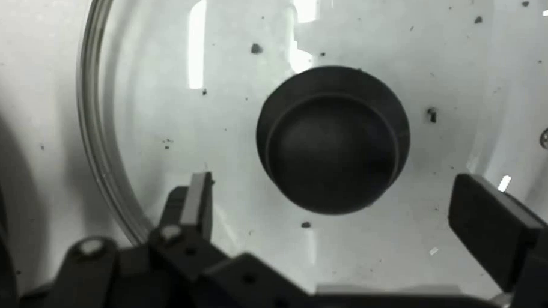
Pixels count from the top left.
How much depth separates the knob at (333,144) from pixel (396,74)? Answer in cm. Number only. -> 6
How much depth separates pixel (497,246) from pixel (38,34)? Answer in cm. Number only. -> 10
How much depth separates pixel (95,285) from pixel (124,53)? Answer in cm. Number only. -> 14
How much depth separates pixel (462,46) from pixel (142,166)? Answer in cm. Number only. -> 4
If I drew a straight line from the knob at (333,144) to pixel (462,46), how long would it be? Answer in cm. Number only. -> 10
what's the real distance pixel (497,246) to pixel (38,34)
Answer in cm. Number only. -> 25
